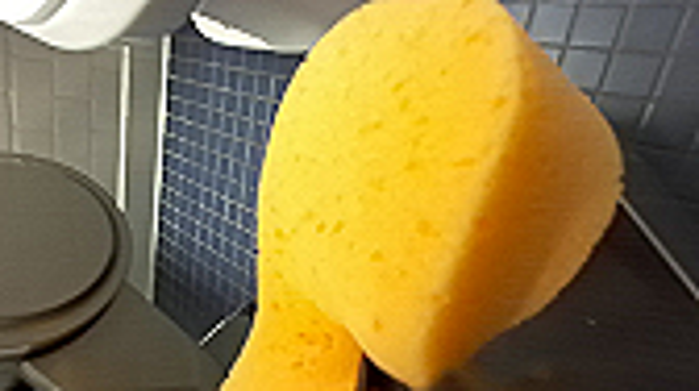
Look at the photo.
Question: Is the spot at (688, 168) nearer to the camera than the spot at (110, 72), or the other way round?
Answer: the spot at (688, 168)

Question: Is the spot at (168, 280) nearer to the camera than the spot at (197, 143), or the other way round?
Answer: the spot at (197, 143)

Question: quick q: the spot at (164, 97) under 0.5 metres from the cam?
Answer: no

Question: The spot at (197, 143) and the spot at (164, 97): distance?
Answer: 0.199 metres

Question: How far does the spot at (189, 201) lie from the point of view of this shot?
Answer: 1.029 metres

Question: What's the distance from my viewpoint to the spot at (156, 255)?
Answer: 1.173 metres

